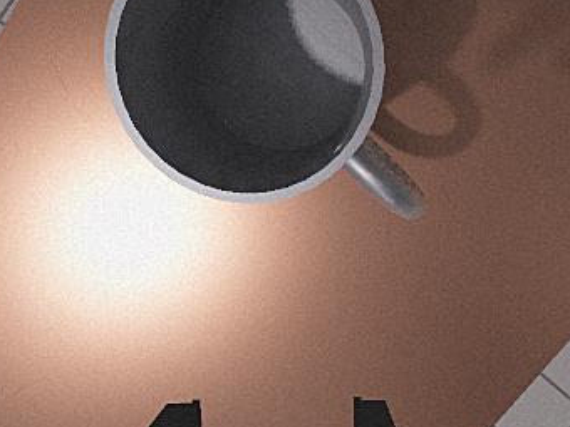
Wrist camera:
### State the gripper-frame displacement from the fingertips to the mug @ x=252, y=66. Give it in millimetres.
27 millimeters to the left / 56 millimeters up / 180 millimeters forward.

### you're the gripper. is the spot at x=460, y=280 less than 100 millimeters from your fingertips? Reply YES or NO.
NO.

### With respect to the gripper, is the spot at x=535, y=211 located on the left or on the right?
Right.

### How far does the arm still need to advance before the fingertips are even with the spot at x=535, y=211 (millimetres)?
183 millimeters.

